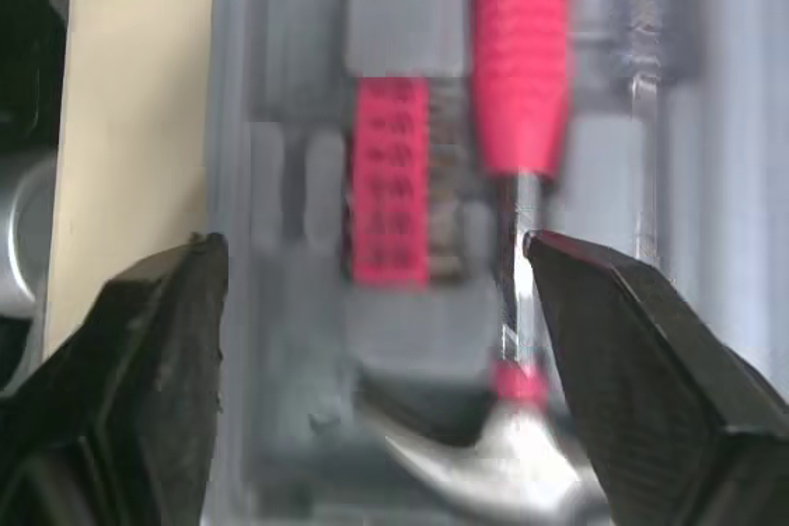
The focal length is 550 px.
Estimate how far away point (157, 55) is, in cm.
15.3
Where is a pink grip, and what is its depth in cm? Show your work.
Location: (523, 62)
Endpoints: (473, 13), (567, 14)
Span in pixels = sqrt((567 - 473)^2 + (14 - 13)^2) = 94 px
Actual span ≈ 2.1 cm
Distance from the camera = focal length * actual span / span in pixels = 550 * 2.1 / 94 = 12.3 cm
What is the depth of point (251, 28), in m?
0.136
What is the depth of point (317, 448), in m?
0.135
